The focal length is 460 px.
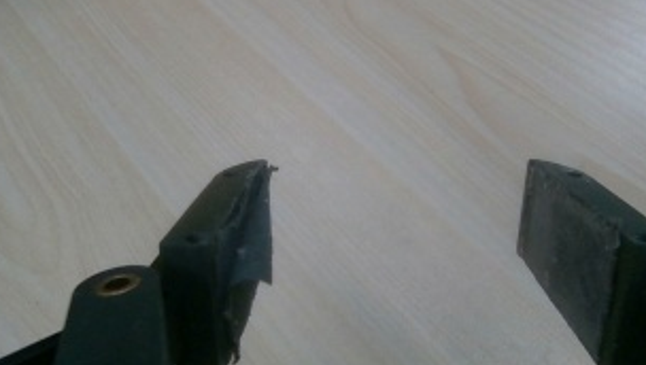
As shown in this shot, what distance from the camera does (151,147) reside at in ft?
0.693

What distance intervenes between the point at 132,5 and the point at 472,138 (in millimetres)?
200

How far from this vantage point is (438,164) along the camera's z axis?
195 mm

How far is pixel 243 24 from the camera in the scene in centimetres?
24.7

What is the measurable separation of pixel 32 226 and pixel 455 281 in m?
0.170

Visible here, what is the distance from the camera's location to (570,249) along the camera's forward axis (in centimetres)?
8.2

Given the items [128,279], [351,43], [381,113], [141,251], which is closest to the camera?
[128,279]

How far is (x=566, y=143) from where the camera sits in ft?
0.641

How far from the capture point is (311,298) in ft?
0.564

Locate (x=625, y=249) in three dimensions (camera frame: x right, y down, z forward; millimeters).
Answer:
(46, 10, 67)

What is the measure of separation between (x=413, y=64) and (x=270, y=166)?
0.088 meters

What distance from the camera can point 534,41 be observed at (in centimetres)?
22.7

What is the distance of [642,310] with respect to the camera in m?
0.069

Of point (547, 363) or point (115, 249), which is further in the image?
point (115, 249)

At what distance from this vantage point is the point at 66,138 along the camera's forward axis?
0.713ft

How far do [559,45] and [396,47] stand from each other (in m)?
0.083

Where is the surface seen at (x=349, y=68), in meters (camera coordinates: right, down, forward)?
(0.013, -0.056, 0.226)

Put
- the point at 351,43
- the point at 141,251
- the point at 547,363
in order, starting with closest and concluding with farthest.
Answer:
the point at 547,363 → the point at 141,251 → the point at 351,43

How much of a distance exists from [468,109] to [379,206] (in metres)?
0.066

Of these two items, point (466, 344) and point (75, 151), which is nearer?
point (466, 344)

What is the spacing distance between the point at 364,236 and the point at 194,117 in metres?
0.098

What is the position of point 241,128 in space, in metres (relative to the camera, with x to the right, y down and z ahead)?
(-0.037, -0.025, 0.213)

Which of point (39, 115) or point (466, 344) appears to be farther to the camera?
point (39, 115)
